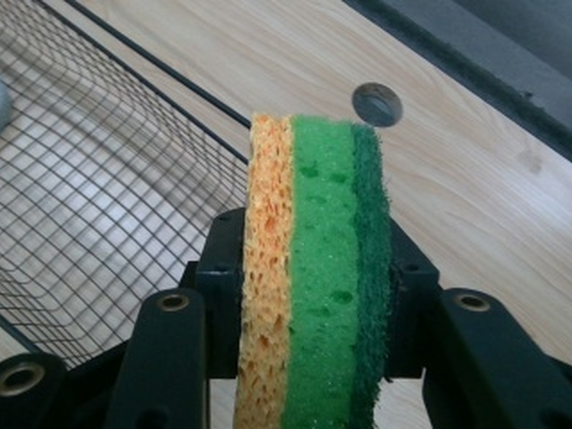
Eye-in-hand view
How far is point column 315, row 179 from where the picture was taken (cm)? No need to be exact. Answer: By my estimate, point column 315, row 179 is 7 cm from the camera.
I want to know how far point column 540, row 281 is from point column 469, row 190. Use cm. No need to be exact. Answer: Point column 540, row 281 and point column 469, row 190 sit about 9 cm from each other.
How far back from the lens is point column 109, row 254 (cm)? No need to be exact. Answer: Relative to the camera, point column 109, row 254 sits at a depth of 26 cm.
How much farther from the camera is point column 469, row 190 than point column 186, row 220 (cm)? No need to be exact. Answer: Along the optical axis, point column 469, row 190 lies beyond point column 186, row 220 by 7 cm.
